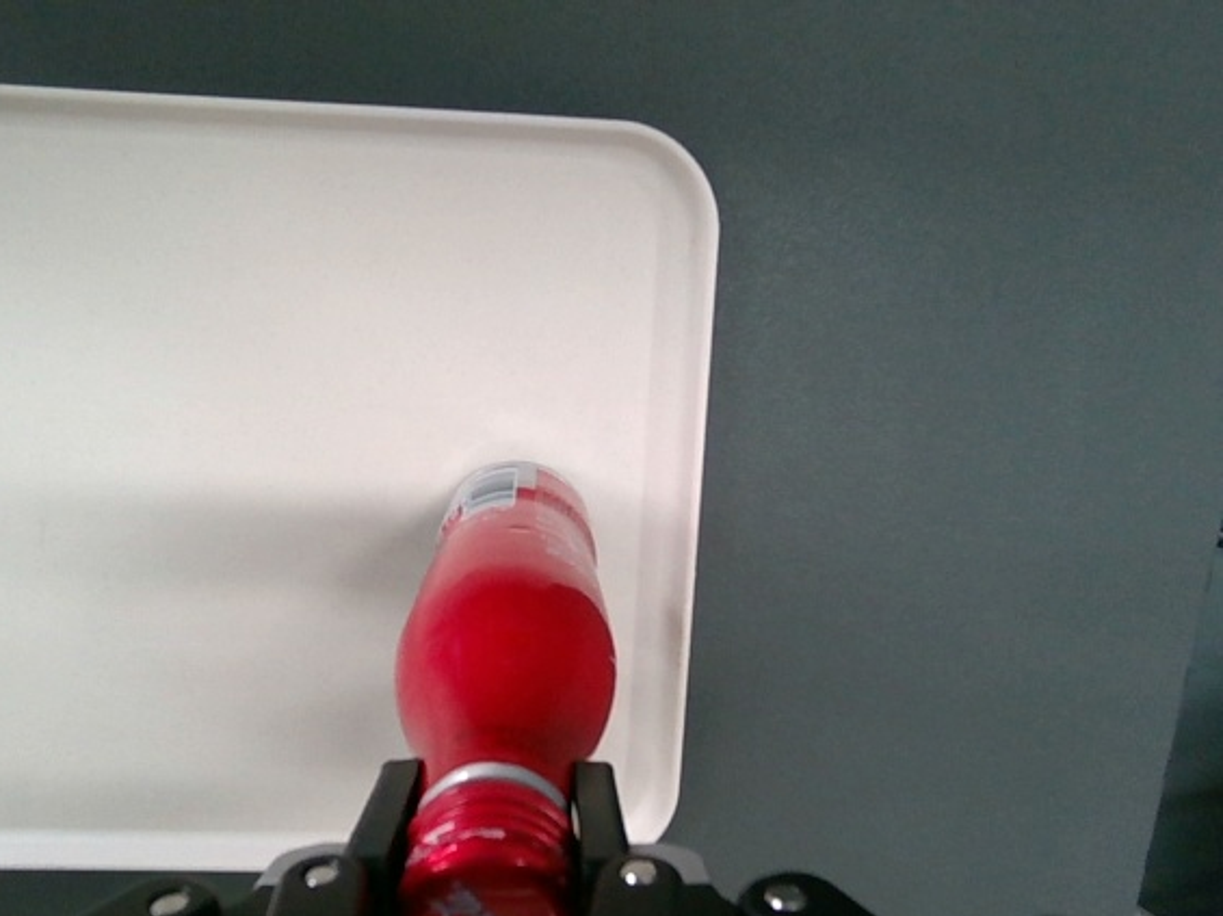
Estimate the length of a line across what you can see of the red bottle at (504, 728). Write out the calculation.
True size ~ 4.0 cm
Edge pixels: (405, 728), (602, 728)
Apparent size = 602 - 405 = 197 px
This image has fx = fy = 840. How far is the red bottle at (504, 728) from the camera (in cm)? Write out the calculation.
Distance = focal length * true size / apparent size = 840 * 4.0 / 197 = 17.1 cm
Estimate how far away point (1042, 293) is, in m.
0.296
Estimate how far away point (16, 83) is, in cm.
25.9
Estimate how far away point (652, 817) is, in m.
0.319
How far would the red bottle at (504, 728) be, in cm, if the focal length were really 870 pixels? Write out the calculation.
Distance = focal length * true size / apparent size = 870 * 4.0 / 197 = 17.7 cm
